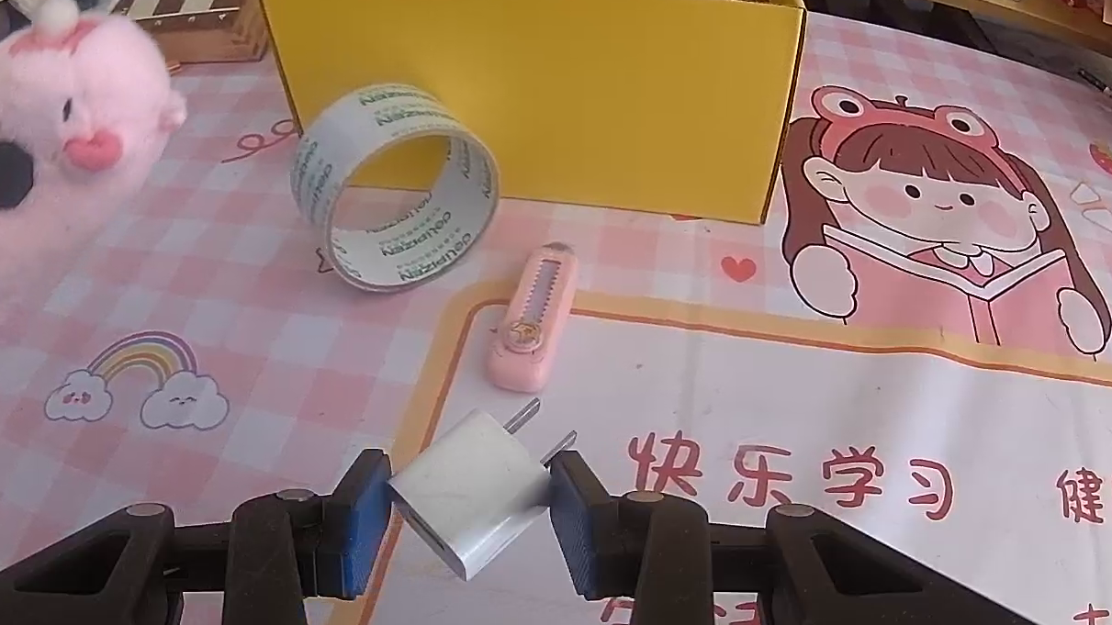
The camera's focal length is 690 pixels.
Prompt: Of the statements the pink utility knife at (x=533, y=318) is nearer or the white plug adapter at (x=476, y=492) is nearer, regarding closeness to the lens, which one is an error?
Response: The pink utility knife is nearer.

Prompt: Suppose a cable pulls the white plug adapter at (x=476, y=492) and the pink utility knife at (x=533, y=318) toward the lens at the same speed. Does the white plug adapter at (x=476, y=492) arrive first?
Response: Yes.

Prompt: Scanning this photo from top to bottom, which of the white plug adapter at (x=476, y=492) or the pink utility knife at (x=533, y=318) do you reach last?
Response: The white plug adapter.

